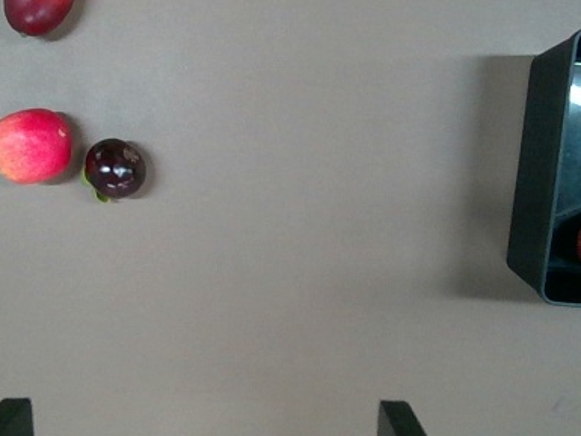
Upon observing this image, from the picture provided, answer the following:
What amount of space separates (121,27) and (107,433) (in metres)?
0.447

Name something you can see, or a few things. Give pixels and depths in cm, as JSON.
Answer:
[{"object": "box", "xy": [533, 165], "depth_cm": 57.7}]

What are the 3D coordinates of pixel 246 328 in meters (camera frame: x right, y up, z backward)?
(-0.048, -0.119, -0.636)

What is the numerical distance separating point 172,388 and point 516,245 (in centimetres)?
39.4

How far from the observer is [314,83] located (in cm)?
60.4

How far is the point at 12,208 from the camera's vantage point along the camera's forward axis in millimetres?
612

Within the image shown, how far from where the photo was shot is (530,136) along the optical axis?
59.4 cm

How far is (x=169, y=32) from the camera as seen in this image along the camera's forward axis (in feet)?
1.944

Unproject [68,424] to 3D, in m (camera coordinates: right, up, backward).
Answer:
(-0.252, -0.235, -0.646)

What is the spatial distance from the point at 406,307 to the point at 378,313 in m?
0.031

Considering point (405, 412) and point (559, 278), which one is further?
point (559, 278)

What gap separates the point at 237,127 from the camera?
60.7 centimetres

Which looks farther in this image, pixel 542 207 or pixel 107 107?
pixel 107 107

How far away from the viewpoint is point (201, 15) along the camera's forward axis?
0.591 meters

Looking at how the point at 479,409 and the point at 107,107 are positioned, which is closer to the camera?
the point at 107,107

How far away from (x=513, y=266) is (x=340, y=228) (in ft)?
0.586

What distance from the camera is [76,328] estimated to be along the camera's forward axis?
63.1cm

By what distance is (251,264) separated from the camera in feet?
2.057
